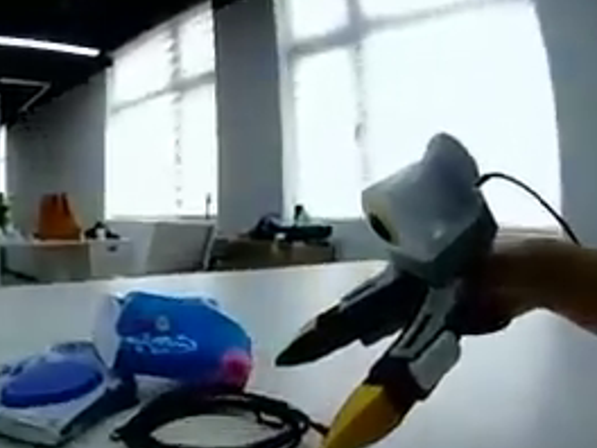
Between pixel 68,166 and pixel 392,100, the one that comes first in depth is pixel 392,100.
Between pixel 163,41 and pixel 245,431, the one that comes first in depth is pixel 245,431.
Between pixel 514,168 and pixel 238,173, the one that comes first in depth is pixel 514,168.
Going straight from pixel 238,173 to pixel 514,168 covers 192 cm.
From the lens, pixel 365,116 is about 270 cm away.
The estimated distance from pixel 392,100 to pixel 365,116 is 20 cm.
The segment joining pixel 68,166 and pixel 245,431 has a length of 530 cm.
